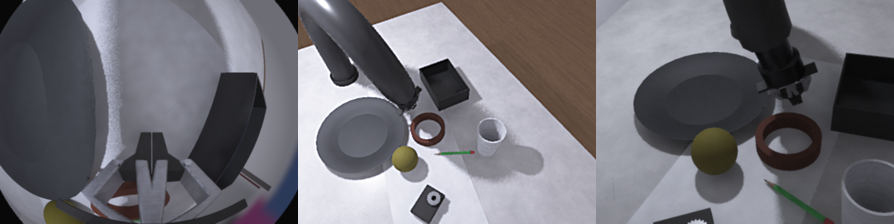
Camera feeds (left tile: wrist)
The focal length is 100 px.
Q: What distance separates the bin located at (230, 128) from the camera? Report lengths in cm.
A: 8.0
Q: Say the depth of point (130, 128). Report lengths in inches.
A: 3.5
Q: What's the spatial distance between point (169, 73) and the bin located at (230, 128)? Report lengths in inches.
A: 3.1
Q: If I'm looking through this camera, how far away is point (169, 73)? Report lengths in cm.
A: 8.7
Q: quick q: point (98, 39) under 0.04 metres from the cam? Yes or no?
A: no
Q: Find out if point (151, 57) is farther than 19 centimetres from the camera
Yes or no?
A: no
